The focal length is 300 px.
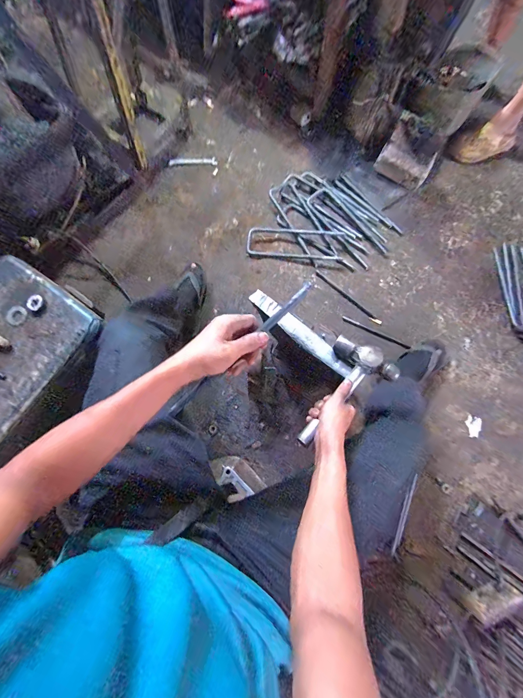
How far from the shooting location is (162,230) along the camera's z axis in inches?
45.74

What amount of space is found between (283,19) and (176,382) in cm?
142.4

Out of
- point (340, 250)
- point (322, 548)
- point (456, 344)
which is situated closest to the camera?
point (322, 548)

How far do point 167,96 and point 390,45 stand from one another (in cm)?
86.4

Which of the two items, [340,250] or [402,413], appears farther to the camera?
[340,250]

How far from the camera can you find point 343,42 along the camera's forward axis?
106.6 centimetres

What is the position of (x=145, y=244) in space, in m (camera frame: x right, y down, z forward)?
(-0.437, -0.394, 1.147)

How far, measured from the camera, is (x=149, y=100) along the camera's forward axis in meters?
1.261

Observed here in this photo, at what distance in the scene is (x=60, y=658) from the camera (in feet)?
0.698

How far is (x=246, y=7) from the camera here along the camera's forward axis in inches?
42.59

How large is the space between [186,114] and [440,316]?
52.10 inches

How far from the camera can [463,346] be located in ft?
3.371

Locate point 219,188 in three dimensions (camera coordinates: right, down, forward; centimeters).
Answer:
(-17.1, -65.0, 122.9)

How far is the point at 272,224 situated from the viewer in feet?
3.834

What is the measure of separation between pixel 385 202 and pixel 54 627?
1416 mm

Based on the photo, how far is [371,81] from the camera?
3.557 feet

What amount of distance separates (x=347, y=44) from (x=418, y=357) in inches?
43.79

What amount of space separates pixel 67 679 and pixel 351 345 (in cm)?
57.2

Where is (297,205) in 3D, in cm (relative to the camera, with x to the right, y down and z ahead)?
(13.9, -55.9, 118.4)

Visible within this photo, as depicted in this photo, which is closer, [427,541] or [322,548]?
[322,548]

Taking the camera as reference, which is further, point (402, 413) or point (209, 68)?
point (209, 68)

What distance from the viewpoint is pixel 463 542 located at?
2.916 feet

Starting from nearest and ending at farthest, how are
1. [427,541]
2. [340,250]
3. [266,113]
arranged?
[427,541] < [340,250] < [266,113]
